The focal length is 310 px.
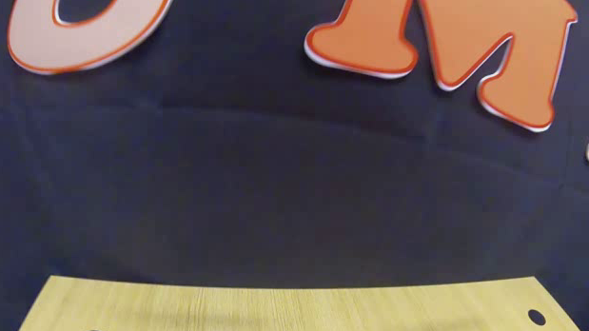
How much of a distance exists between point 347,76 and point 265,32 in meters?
0.095

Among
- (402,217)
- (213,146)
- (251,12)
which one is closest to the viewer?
(251,12)

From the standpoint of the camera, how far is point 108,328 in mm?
345

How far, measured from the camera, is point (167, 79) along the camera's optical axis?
27.8cm

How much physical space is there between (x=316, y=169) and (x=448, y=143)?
0.562 ft

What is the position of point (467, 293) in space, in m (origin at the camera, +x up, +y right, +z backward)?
(-0.266, 0.356, -0.489)

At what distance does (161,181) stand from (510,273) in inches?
27.95

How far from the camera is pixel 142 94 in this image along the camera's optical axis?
0.280 meters

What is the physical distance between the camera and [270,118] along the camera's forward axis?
0.312 metres

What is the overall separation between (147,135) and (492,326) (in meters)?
0.621

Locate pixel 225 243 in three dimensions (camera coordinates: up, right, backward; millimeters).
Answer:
(-113, -92, -378)

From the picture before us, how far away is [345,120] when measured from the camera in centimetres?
32.3

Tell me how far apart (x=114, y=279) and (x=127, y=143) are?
26.6 cm

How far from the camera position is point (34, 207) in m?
0.303

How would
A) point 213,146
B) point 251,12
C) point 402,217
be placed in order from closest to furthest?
point 251,12 → point 213,146 → point 402,217

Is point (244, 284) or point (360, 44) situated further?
point (244, 284)

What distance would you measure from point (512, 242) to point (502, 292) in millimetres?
146

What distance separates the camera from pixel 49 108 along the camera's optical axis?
0.856ft

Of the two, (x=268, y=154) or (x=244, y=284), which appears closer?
(x=268, y=154)

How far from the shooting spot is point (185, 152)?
316 mm

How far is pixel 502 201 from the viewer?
40.8cm

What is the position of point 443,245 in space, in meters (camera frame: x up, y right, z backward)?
(-0.135, 0.246, -0.438)
